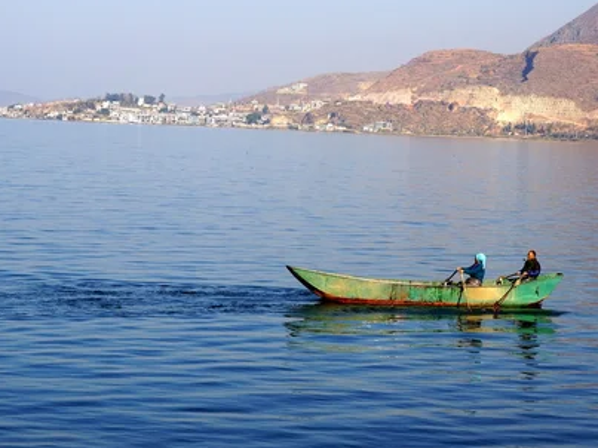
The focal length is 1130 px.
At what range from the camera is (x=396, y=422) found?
22.3 m

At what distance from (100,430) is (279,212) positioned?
47215mm

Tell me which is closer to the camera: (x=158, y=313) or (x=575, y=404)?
(x=575, y=404)

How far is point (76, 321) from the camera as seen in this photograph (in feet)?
103

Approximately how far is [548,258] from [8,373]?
3064 centimetres

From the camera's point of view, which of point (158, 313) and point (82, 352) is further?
point (158, 313)

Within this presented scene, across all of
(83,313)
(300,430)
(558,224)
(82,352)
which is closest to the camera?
(300,430)

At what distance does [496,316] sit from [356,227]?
25.6 m

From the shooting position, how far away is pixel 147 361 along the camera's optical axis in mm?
26695

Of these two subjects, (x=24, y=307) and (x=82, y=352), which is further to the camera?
(x=24, y=307)

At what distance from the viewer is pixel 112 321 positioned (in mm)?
31664

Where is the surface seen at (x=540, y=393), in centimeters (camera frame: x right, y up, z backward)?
(542, -381, -2528)

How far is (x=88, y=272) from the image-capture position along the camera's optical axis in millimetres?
40325

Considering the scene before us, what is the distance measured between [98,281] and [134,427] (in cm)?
1754

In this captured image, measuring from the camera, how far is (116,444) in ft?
66.0

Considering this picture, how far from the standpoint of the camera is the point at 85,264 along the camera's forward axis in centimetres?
4209

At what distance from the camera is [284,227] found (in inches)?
2337

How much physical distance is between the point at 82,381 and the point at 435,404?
7.54m

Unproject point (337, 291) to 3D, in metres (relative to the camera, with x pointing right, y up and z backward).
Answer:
(1.18, -2.06, -34.61)

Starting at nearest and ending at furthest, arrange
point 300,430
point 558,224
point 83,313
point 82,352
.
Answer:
point 300,430 → point 82,352 → point 83,313 → point 558,224

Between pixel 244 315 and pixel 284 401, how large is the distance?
10.2 m

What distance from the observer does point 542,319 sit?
35085mm

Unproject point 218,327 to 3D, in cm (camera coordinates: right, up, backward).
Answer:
(-221, -285, -3147)
